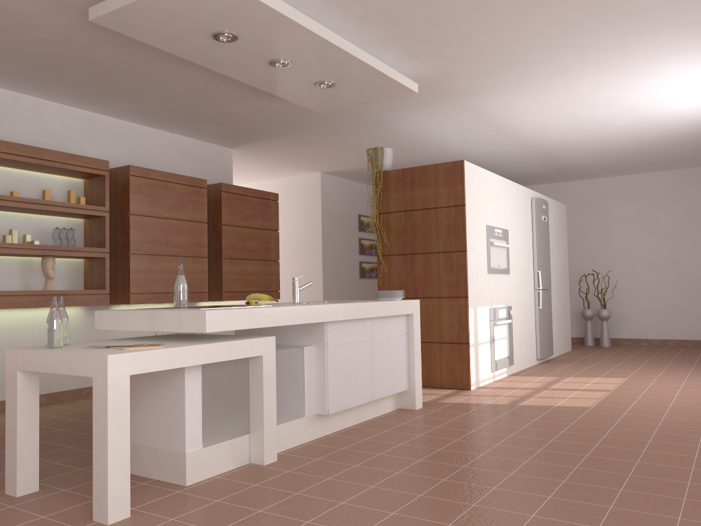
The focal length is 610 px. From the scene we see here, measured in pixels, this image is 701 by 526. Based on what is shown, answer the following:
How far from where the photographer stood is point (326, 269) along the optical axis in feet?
27.2

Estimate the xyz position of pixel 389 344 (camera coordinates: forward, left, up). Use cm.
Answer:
(421, -27, -57)

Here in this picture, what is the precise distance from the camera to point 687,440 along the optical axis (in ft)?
11.2

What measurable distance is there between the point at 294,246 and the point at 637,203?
503 centimetres

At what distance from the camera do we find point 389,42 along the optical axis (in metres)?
3.98

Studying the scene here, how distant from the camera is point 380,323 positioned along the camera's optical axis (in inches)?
162

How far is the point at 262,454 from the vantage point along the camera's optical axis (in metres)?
3.08

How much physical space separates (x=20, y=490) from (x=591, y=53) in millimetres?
4295

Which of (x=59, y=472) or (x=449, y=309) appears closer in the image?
(x=59, y=472)

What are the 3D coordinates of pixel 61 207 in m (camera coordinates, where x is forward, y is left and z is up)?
(4.68, 2.23, 0.42)

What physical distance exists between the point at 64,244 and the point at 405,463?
10.9 feet

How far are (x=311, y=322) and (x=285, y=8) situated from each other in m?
1.71

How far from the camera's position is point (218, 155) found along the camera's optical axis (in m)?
6.64

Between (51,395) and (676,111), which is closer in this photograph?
(51,395)

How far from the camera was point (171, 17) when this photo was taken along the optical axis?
3258 millimetres

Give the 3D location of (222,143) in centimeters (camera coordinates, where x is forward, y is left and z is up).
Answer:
(657, 139, 129)

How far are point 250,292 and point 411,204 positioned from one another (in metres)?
2.04

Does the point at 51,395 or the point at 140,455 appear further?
the point at 51,395

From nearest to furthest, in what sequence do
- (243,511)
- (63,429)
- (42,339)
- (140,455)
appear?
(243,511), (140,455), (63,429), (42,339)

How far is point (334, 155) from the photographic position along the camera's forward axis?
728cm

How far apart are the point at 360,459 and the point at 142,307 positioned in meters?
3.32

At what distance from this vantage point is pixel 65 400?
16.5 ft

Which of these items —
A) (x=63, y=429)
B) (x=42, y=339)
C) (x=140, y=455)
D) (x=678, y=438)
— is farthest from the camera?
(x=42, y=339)
